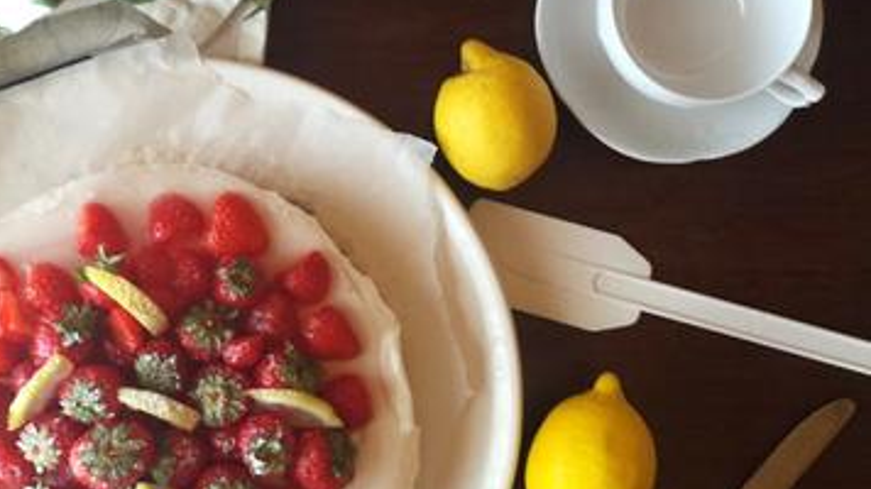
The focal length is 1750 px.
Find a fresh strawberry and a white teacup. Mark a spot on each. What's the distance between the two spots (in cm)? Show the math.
Fresh strawberry: pixel (113, 455), depth ≈ 79.8 cm
White teacup: pixel (708, 8), depth ≈ 88.0 cm
Offset across the image ≈ 36.1 cm
Depth offset = 88.0 − 79.8 = 8.2 cm
Total distance = √(offset across the image² + depth offset²) = √(36.1² + 8.2²) = 37.0 cm
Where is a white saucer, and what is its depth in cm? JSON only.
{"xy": [588, 52], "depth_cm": 87.8}
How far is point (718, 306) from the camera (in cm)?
89.0
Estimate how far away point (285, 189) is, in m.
0.880
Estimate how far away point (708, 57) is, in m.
0.876
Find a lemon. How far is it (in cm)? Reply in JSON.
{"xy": [590, 468], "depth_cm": 82.2}
